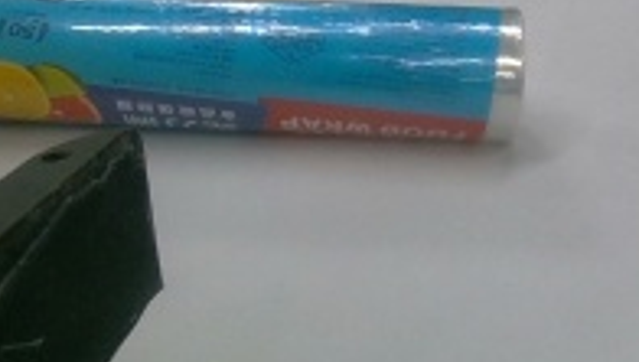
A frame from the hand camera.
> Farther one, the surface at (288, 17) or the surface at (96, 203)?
The surface at (288, 17) sits farther back.
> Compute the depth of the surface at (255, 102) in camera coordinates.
It's 30.6 centimeters away.
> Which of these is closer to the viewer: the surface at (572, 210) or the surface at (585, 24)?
The surface at (572, 210) is nearer.
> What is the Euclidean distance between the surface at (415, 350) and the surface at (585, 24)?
~28.6 centimeters
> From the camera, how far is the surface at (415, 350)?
22.6 centimeters or so.
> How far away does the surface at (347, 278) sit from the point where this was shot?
25.3 centimeters from the camera.
